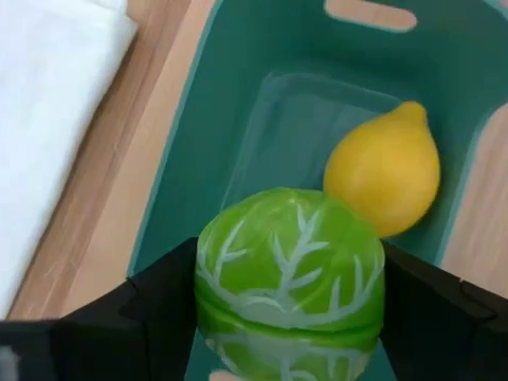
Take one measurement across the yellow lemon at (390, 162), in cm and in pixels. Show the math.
Real span: about 4.0 cm
Opposite edges: (351, 130), (434, 198)
Apparent span = sqrt((434 - 351)^2 + (198 - 130)^2) = 107 px
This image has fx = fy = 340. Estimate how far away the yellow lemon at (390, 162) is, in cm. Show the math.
Distance from the camera = focal length * real span / apparent span = 340 * 4.0 / 107 = 12.7 cm
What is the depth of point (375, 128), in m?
0.128
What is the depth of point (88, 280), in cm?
18.3
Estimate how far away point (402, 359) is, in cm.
7.9
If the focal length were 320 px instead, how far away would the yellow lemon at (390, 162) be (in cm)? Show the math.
Distance from the camera = focal length * real span / apparent span = 320 * 4.0 / 107 = 12.0 cm
